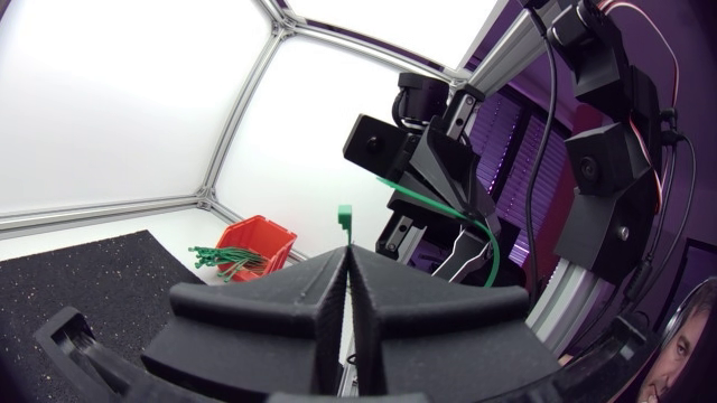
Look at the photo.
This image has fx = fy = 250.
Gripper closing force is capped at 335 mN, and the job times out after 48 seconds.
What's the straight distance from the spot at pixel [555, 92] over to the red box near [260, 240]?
776 millimetres
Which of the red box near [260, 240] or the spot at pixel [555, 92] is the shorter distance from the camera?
the spot at pixel [555, 92]
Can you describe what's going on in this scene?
A black two-fingered gripper points into a workspace framed with metal rails and white panels, with a small green piece showing at its fingertips. A red bin of green strands sits beside a dark speckled mat, and more black robot hardware stands on the right. Behind it is a purple-lit room, with part of a person's face at the edge.
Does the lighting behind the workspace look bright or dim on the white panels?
Very bright, almost washed out.
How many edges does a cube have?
A cube has twelve edges.
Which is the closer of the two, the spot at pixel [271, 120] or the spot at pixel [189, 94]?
the spot at pixel [189, 94]
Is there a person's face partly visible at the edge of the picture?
Yes, at the lower right.
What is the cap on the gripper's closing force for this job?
The closing force is capped at 335 mN.
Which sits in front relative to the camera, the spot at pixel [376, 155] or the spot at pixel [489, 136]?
the spot at pixel [376, 155]
